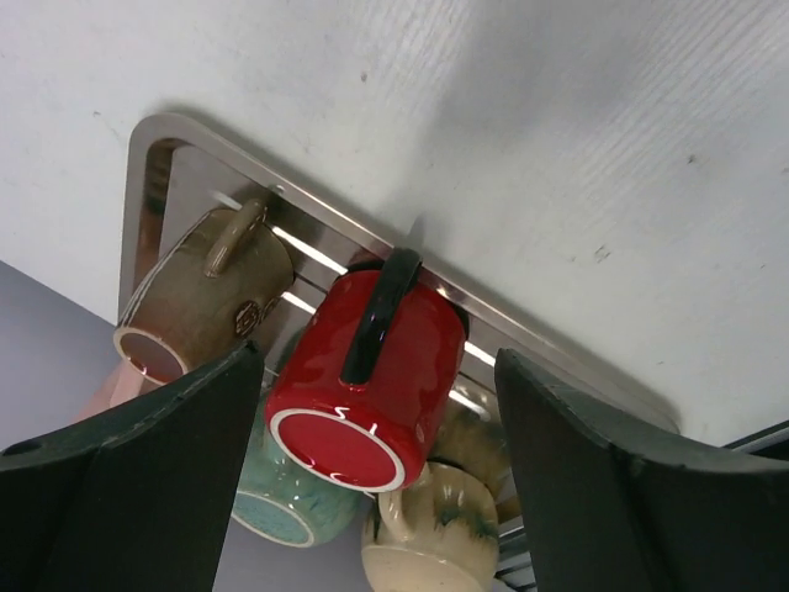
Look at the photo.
### Which way to the tan mug at [206, 295] from the tool tip, left or right? Tell me briefly.
Going by the photo, left.

### How far is the teal mug at [286, 505] from my fingertips? Measure in millimeters. Tell me briefly.
About 193 millimeters straight-line.

### Does the TCP fall short of the tan mug at [206, 295] after 30 millimeters along its heading? Yes or no?
Yes.

